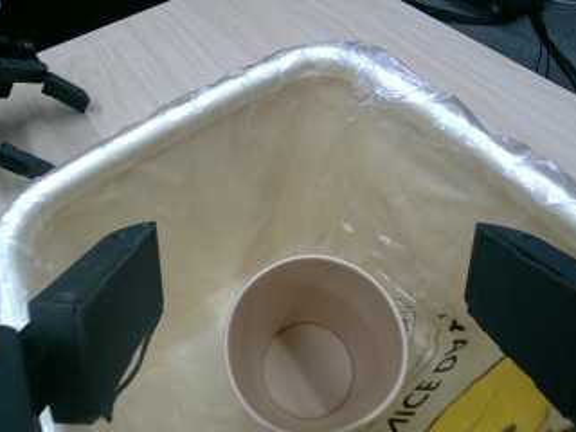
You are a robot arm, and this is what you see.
Q: Distance of the brown paper cup at (306, 369) from the lens? Answer in a sentence.
A: The depth of the brown paper cup at (306, 369) is 22.1 cm.
Q: What's the distance from my viewpoint to the point at (549, 350)? Answer in a sentence.
A: The depth of the point at (549, 350) is 7.2 cm.
Q: What's the distance from my viewpoint to the point at (560, 89)? Answer in a sentence.
A: From the viewpoint of this photo, the point at (560, 89) is 36.9 cm away.
Q: How far does the camera sit from the point at (359, 254)? Answer in a sentence.
A: The distance from the camera to the point at (359, 254) is 23.1 cm.
Q: Do you think the point at (569, 330) or the point at (294, 71) is closer to the camera? Answer in a sentence.
A: Of the two, the point at (569, 330) and the point at (294, 71), the one nearest the camera is the point at (569, 330).
